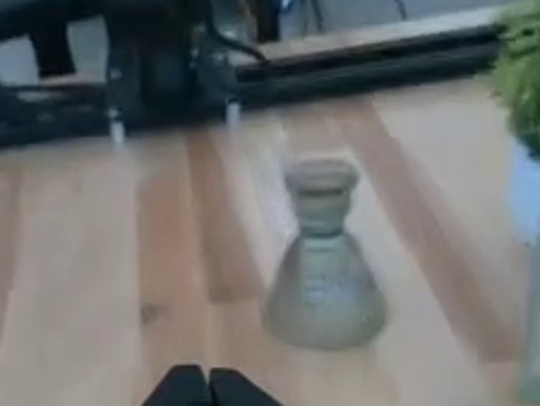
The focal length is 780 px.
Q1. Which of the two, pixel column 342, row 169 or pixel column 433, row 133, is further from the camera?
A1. It's pixel column 433, row 133.

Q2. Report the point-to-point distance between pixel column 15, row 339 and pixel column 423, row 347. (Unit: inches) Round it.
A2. Somewhere around 9 inches.

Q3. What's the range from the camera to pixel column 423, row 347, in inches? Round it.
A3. Around 17 inches.

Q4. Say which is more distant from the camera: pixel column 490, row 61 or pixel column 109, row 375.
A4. That would be pixel column 490, row 61.

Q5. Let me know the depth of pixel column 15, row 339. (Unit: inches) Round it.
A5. It's roughly 18 inches from the lens.

